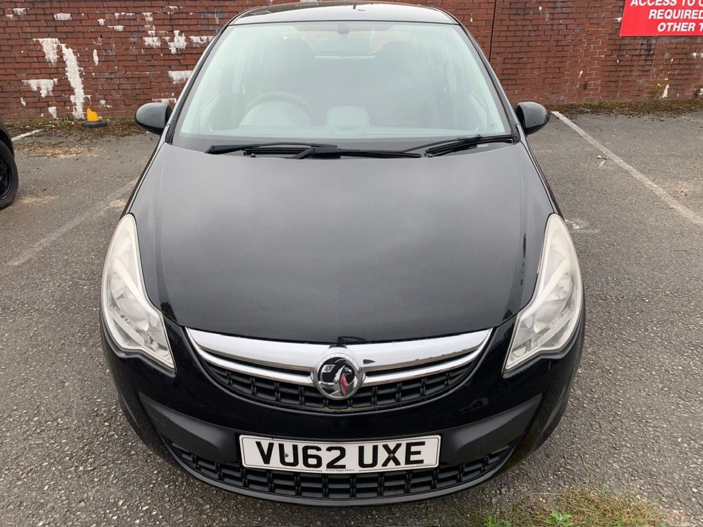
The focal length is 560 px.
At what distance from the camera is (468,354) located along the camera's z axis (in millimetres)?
1514

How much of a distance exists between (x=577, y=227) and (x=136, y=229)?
10.7 feet

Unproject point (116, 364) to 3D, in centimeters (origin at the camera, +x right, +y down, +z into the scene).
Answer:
(-71, 30, 168)

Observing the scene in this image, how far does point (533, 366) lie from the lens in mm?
1584

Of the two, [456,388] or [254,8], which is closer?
[456,388]

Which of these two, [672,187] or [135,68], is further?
[135,68]

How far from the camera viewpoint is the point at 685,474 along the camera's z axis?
1972mm

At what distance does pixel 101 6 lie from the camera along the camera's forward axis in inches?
285

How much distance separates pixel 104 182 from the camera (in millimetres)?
5305

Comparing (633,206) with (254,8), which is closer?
(254,8)

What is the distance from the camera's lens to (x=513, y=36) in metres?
7.86

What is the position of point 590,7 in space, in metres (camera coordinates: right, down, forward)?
(3.35, -3.59, 7.82)

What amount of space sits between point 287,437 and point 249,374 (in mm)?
202

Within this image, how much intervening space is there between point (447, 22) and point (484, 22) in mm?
5370

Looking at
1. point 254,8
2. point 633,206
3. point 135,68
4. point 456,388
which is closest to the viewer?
point 456,388

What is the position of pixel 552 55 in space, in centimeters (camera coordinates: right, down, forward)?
(288, -298, 799)

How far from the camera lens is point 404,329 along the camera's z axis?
1.50 meters

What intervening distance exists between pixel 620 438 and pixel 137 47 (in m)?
7.50

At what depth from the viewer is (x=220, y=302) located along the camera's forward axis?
158 cm

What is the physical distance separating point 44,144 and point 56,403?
5335 millimetres

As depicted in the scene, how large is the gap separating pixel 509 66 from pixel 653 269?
5369mm

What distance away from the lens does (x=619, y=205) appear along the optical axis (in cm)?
452

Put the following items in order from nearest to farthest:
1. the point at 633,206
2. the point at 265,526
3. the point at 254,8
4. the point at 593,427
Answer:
the point at 265,526 → the point at 593,427 → the point at 254,8 → the point at 633,206
